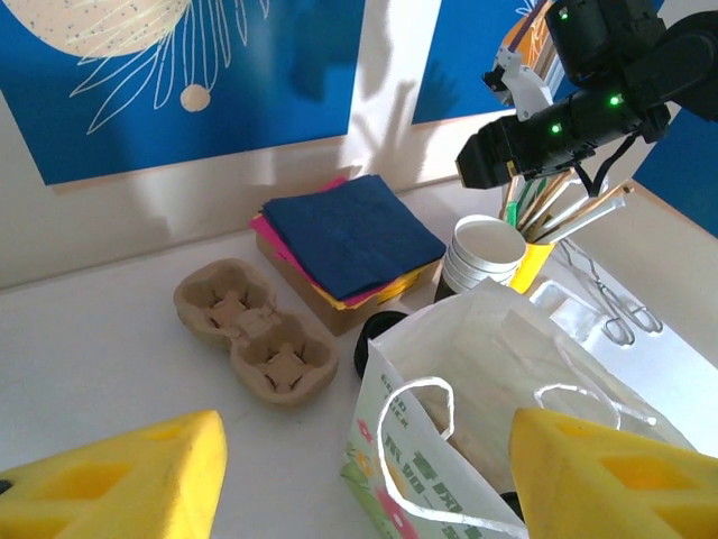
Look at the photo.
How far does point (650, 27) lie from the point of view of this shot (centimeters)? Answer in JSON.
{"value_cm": 34.7}

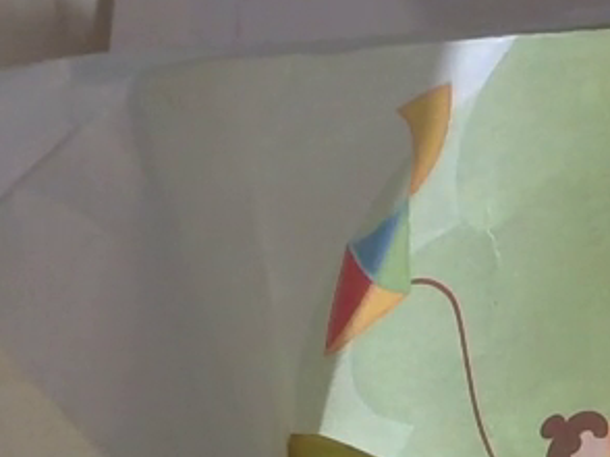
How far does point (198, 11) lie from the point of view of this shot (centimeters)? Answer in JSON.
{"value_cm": 57.2}

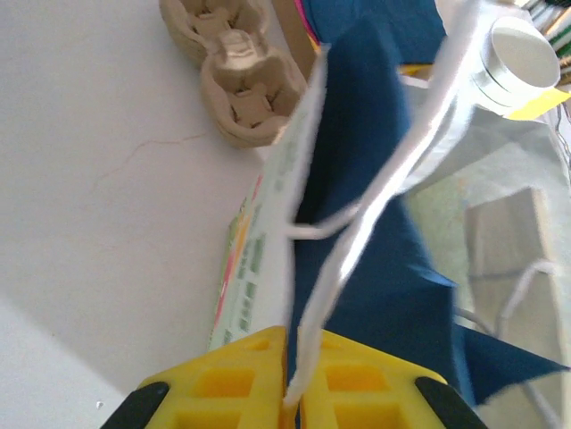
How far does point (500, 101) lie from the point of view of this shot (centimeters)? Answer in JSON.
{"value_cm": 36.2}

